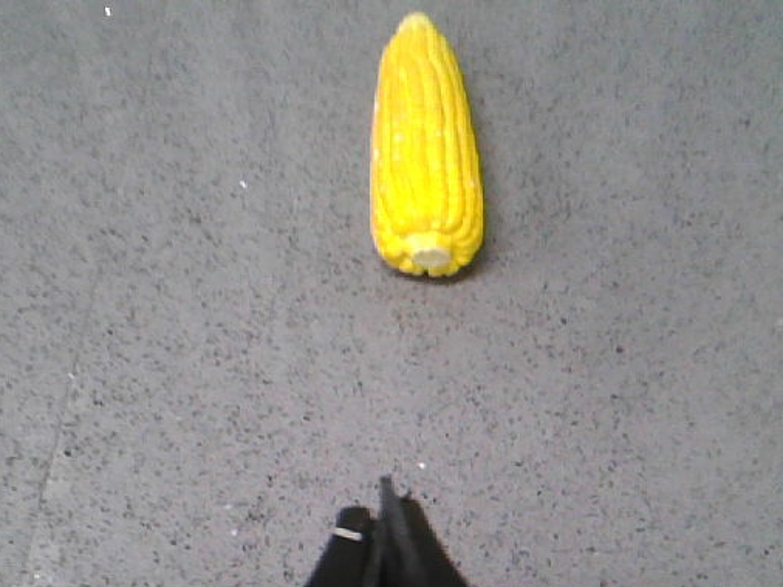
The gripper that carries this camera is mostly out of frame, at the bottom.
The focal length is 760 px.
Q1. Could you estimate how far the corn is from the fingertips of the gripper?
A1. 233 mm

